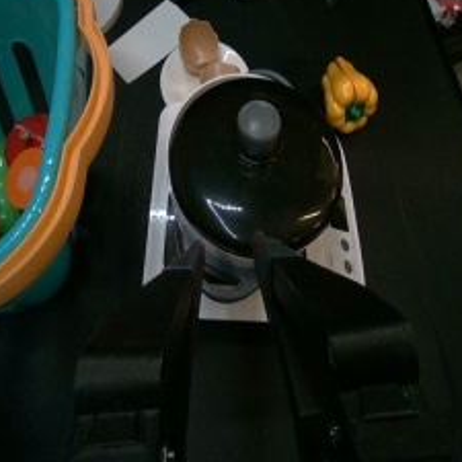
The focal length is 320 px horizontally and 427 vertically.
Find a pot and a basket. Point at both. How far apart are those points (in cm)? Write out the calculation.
Pot: at (249, 155), depth ≈ 19.8 cm
Basket: at (23, 48), depth ≈ 25.4 cm
Offset in the image plane ≈ 18.9 cm
Depth offset = 25.4 - 19.8 = 5.6 cm
Total distance = √(offset in the image plane² + depth offset²) = √(18.9² + 5.6²) = 19.7 cm
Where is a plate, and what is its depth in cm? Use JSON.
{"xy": [177, 85], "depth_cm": 35.5}
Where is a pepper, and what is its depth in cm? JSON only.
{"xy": [350, 97], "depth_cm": 32.3}
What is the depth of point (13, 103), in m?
0.274
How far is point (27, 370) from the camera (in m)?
0.246
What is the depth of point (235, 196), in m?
0.193
